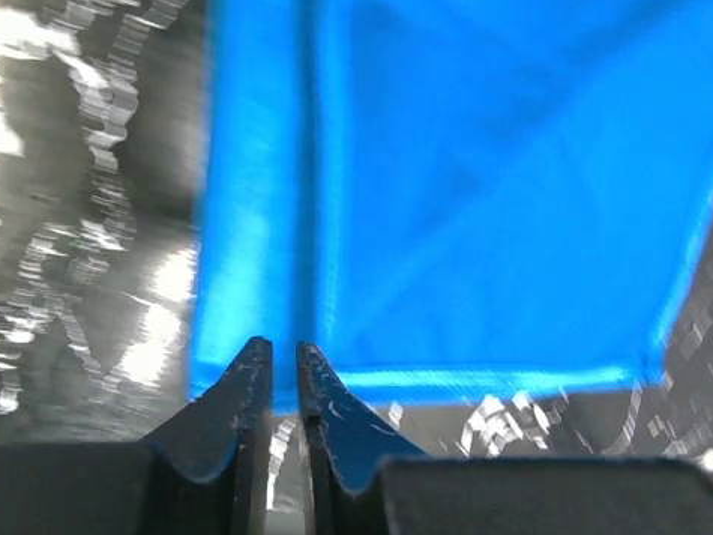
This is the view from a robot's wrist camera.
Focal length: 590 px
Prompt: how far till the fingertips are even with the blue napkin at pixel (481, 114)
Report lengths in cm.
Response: 11.2cm

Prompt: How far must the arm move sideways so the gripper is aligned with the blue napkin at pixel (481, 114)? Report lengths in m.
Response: 0.073m to the right

